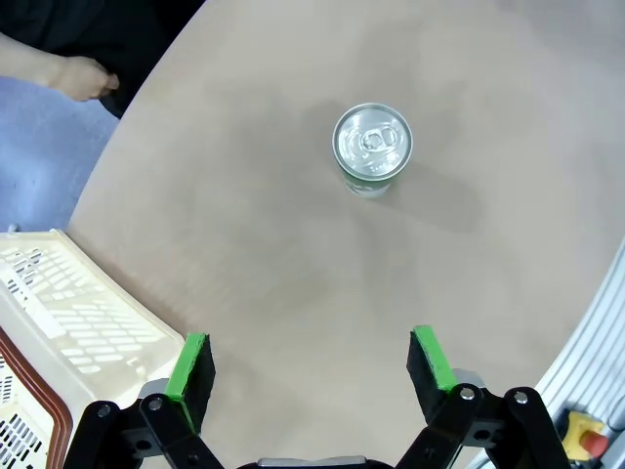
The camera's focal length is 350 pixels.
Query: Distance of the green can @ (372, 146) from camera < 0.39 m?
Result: yes
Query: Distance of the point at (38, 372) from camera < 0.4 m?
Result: yes
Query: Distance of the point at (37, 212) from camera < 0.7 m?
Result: no
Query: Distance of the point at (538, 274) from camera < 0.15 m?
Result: no
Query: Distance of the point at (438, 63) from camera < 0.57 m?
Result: yes
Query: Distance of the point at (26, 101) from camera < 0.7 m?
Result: no
